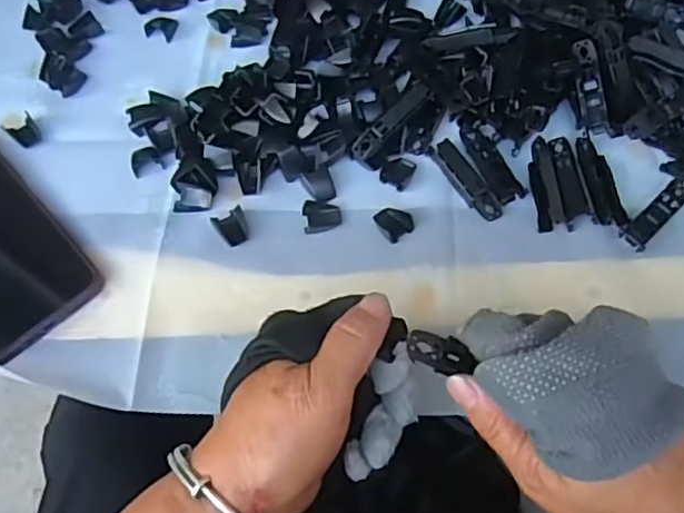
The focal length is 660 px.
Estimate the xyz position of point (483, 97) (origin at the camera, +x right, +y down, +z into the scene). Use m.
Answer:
(0.091, -0.103, 0.418)

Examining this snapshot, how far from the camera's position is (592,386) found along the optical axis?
0.843 ft

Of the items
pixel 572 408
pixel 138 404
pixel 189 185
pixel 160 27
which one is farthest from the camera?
pixel 160 27

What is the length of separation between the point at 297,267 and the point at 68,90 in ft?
0.72

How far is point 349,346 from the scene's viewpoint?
0.938 ft

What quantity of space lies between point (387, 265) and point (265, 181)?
10.0 centimetres

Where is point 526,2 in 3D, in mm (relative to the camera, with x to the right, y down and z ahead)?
(128, -175, 441)

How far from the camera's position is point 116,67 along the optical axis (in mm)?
485

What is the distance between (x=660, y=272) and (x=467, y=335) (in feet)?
0.53

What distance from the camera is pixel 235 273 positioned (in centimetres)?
40.3

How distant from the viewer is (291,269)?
1.319 feet

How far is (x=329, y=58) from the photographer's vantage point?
0.46m

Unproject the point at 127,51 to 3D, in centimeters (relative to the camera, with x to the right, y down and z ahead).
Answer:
(-15.6, -15.0, 49.2)

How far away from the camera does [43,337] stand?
1.295ft

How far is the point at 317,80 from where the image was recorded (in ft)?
1.45

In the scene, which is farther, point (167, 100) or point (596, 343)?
point (167, 100)

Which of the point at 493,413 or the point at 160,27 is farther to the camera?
the point at 160,27

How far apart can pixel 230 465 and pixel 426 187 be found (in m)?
0.21

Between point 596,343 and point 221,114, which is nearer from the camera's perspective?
point 596,343

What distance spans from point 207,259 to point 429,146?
157mm

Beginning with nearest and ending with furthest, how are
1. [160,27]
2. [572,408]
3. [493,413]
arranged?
[572,408] → [493,413] → [160,27]

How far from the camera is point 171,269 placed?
407mm

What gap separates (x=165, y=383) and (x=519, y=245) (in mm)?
221
